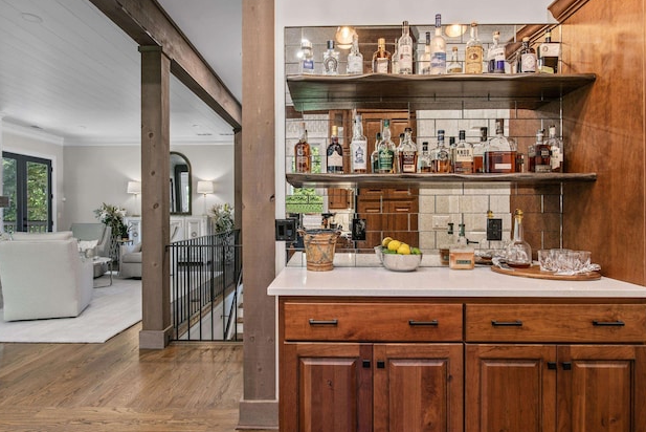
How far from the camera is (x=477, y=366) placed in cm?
159

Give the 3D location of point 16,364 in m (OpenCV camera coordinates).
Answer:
(-2.46, 1.19, 3.15)

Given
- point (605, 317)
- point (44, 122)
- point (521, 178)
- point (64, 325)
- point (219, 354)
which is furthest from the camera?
point (44, 122)

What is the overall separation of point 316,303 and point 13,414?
2175mm

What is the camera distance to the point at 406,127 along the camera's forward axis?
2.23 metres

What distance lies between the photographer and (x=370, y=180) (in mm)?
1975

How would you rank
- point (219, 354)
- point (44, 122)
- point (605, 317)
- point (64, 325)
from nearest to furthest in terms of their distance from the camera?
point (605, 317) → point (219, 354) → point (64, 325) → point (44, 122)

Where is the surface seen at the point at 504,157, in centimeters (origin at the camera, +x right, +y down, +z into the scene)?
(93, -30, 201)

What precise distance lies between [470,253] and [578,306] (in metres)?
0.58

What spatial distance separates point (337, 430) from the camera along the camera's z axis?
5.26 ft

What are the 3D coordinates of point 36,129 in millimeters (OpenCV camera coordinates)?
(-5852, -1762, 8002)

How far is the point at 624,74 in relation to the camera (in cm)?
171

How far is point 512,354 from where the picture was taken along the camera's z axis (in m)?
1.59

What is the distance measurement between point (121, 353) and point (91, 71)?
3498 mm

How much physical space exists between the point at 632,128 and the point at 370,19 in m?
1.39

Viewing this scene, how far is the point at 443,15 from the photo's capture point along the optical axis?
86.7 inches

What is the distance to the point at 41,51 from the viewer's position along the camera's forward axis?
4.26 metres

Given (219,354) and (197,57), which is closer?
(219,354)

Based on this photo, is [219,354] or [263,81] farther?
[219,354]

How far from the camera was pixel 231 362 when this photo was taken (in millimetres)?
3185

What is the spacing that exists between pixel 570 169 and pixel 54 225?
32.1ft

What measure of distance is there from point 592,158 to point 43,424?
332 cm

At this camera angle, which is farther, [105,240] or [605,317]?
[105,240]
